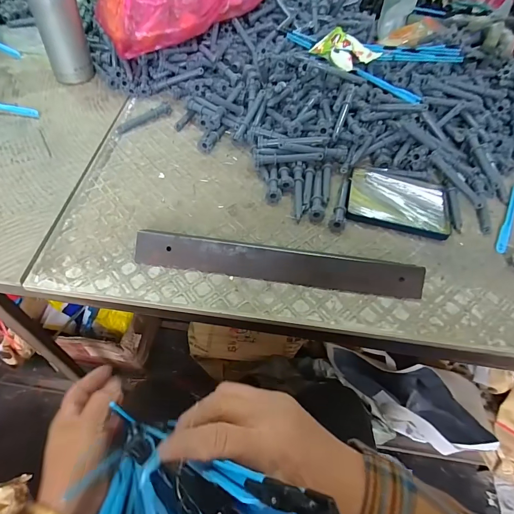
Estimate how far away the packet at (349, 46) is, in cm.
54.7
